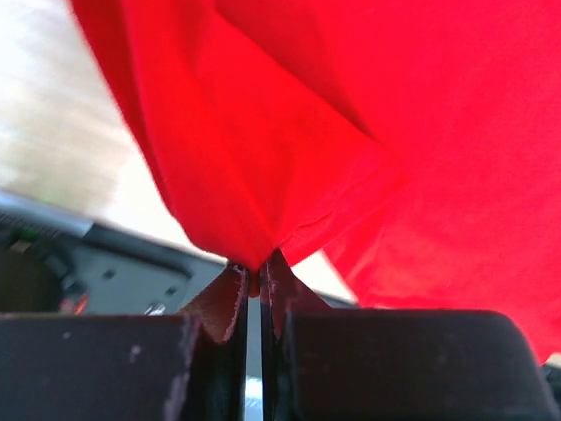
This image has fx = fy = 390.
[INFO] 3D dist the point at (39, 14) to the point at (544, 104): 27 centimetres
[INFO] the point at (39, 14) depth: 16 centimetres
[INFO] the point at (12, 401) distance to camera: 3 centimetres
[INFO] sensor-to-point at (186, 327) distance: 3 centimetres
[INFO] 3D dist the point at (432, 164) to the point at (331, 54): 10 centimetres
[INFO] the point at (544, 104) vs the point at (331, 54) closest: The point at (331, 54)
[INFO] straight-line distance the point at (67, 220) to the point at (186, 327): 22 centimetres
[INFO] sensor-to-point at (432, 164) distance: 25 centimetres
